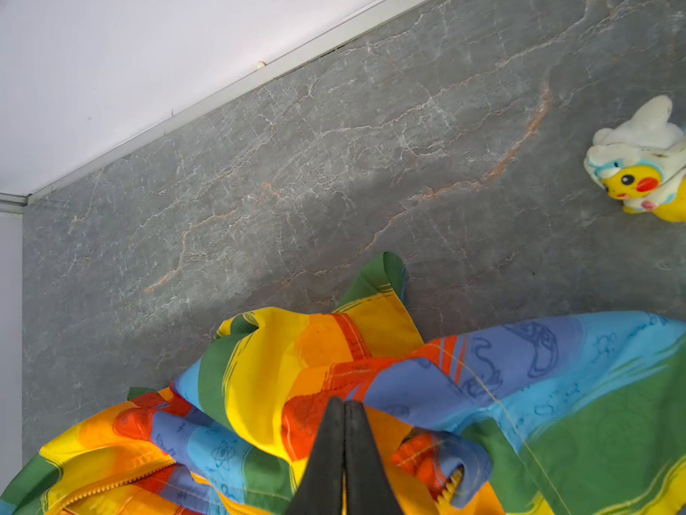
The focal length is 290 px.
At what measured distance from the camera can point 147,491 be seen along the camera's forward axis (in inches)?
10.71

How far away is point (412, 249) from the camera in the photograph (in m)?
0.244

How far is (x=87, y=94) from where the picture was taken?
0.357 metres

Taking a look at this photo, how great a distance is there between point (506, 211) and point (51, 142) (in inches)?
25.03

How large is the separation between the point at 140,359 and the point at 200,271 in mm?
163

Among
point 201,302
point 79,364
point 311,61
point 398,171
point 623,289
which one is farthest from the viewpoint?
point 79,364

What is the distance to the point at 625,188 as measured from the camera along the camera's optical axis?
160 mm

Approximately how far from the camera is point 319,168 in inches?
11.16

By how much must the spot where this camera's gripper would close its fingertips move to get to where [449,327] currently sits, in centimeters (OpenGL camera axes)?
(8.6, -0.4, -13.4)

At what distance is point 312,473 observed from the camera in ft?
0.203

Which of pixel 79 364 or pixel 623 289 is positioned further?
pixel 79 364

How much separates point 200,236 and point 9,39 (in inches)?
9.73

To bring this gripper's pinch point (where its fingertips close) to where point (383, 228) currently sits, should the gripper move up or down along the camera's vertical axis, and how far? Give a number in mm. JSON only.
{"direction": "up", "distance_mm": 72}

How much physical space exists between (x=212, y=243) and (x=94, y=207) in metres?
0.281

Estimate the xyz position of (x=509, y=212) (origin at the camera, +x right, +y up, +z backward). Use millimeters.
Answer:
(124, 31, -214)

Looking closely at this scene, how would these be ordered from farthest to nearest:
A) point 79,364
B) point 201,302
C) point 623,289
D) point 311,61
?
point 79,364, point 201,302, point 311,61, point 623,289

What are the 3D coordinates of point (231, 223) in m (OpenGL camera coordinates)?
(-0.129, 0.038, -0.333)

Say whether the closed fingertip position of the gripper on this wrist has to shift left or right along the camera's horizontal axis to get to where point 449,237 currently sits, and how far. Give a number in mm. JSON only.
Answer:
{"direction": "right", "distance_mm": 86}

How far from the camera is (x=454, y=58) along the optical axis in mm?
232

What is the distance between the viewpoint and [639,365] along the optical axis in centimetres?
16.0

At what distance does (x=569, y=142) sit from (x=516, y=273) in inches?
3.62

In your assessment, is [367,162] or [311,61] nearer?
[367,162]

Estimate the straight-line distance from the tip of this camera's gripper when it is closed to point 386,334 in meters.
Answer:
0.131

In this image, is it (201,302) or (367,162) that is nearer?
(367,162)

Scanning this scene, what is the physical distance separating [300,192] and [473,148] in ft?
0.529

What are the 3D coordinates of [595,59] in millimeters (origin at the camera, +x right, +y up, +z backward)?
(172, 127, -193)

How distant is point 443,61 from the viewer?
9.26 inches
